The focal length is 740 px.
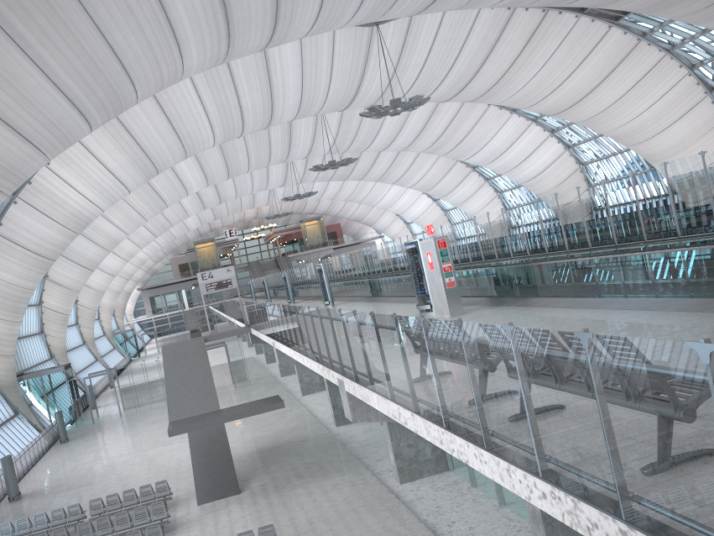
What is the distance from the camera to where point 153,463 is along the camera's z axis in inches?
1262

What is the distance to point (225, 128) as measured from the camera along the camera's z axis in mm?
45439

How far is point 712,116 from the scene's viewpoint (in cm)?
5012

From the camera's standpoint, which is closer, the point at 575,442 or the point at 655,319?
the point at 575,442

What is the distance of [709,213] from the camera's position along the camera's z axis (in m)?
12.0

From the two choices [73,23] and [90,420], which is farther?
[90,420]

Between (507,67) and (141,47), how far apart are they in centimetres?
2830

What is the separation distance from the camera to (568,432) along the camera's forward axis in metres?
4.48

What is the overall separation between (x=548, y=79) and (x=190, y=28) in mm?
29593

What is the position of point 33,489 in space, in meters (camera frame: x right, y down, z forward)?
(-14.01, 9.59, 32.03)

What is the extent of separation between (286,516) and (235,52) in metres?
18.7

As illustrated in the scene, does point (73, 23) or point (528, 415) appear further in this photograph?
point (73, 23)

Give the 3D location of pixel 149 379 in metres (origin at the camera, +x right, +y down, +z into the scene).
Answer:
(-13.69, 7.35, 48.94)

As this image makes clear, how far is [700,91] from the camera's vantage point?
48.9m

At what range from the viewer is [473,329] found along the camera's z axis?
564 cm

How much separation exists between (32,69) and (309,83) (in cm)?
2274

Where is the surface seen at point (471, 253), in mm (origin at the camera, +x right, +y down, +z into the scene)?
(3391, -437, 22191)

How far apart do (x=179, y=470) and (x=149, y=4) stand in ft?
57.7

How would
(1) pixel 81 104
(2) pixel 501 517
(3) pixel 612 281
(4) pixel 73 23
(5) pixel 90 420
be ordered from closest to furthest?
(3) pixel 612 281 → (2) pixel 501 517 → (4) pixel 73 23 → (1) pixel 81 104 → (5) pixel 90 420

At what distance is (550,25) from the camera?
44740 millimetres

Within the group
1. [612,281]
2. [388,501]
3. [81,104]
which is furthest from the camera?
[81,104]

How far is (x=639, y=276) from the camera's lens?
11.6 m

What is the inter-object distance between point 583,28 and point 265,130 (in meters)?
26.0
